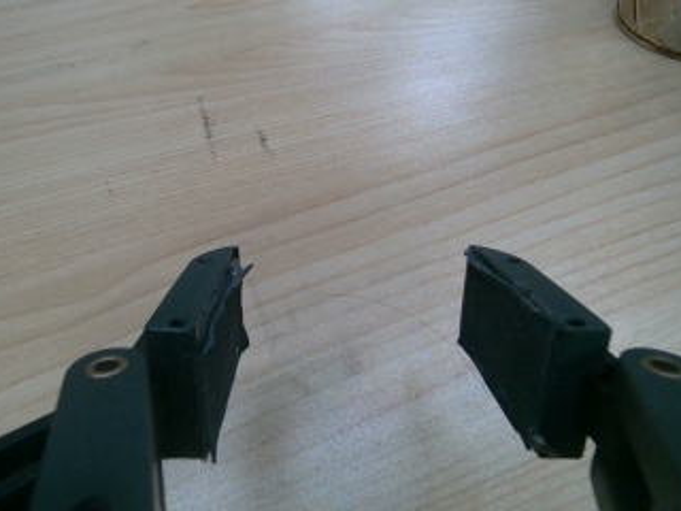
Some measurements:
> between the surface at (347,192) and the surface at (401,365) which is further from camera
The surface at (347,192)
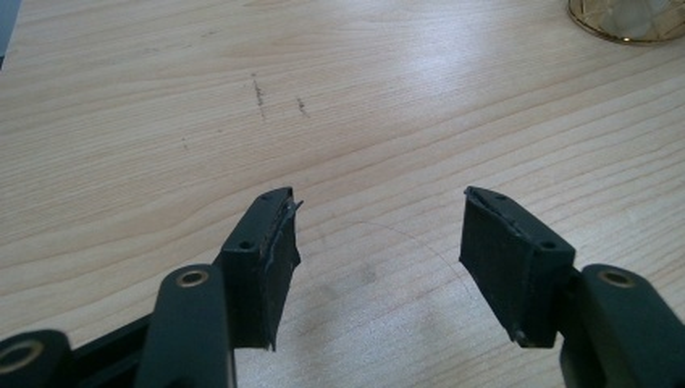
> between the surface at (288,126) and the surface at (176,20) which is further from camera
The surface at (176,20)
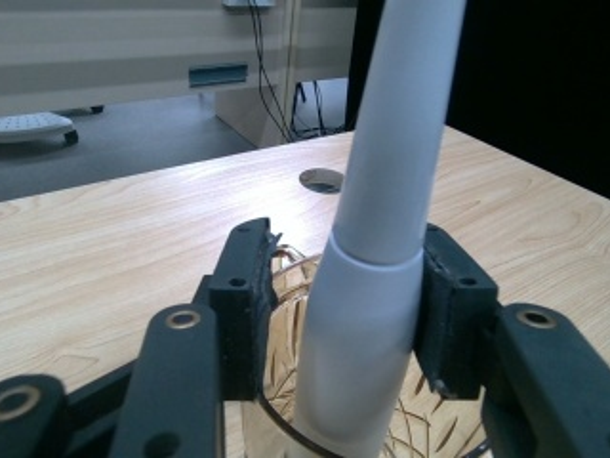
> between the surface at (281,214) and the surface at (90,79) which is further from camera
The surface at (90,79)
